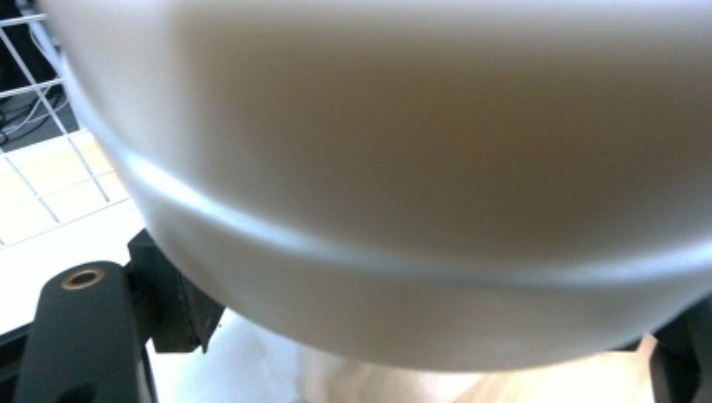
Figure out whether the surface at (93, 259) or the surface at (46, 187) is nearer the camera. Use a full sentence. Out of the surface at (46, 187) and the surface at (93, 259), closest to the camera is the surface at (93, 259).
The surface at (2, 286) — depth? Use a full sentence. The picture puts the surface at (2, 286) at a depth of 0.173 metres.
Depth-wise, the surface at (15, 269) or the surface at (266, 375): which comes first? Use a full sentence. Between the surface at (266, 375) and the surface at (15, 269), the nearer to the camera turns out to be the surface at (266, 375).
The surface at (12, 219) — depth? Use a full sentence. By my estimate, the surface at (12, 219) is 0.207 metres from the camera.
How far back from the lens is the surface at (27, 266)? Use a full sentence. Along the camera's viewing axis, the surface at (27, 266) is 0.183 metres out.
